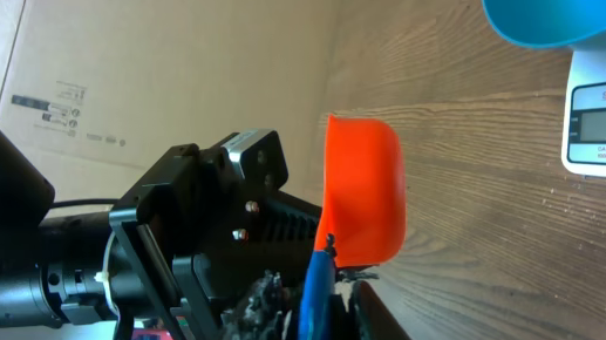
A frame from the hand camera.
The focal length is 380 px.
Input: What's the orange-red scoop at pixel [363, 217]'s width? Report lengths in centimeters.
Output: 3.2
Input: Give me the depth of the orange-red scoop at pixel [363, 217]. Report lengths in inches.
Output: 5.7
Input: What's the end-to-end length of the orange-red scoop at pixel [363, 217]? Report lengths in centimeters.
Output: 5.9
